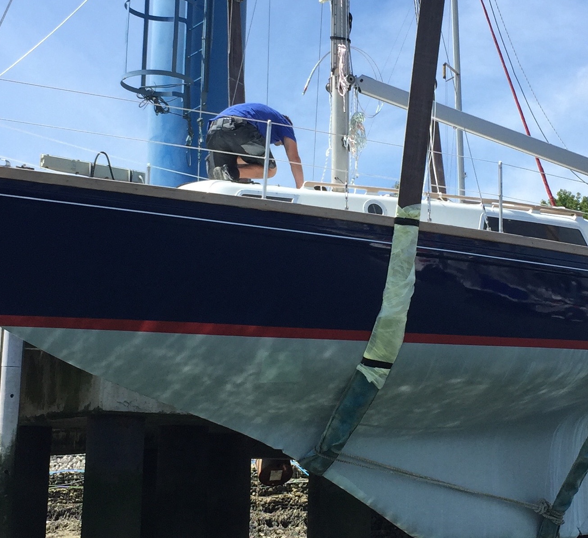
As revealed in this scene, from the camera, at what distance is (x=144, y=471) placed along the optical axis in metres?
11.5

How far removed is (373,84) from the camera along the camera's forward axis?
921 cm

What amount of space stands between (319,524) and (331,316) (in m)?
3.39

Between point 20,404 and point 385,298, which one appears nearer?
point 385,298

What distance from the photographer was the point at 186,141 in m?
13.9

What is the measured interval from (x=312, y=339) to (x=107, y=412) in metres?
2.36

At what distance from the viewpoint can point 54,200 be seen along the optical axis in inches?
243

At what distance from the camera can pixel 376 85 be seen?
9.21 m

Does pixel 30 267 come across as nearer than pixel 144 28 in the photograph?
Yes

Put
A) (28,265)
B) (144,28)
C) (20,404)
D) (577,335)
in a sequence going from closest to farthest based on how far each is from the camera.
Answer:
(28,265)
(577,335)
(20,404)
(144,28)

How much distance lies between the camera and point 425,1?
6.93 m

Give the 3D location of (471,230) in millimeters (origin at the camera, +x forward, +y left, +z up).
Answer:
(7059, -1262, 274)

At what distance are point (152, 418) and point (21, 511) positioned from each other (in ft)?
6.73

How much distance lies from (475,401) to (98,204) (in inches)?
124

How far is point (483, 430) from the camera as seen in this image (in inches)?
307

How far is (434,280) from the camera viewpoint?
22.9ft

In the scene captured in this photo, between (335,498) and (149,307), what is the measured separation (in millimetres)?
3399

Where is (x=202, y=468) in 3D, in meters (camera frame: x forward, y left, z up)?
(10.13, 0.91, -1.99)

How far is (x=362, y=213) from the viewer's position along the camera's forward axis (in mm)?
6801

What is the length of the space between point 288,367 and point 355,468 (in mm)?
1007

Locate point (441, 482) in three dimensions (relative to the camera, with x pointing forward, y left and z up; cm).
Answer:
(749, -111, -160)

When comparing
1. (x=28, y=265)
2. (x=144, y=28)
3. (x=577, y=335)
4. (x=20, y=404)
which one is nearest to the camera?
(x=28, y=265)

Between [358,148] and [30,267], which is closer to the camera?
[30,267]
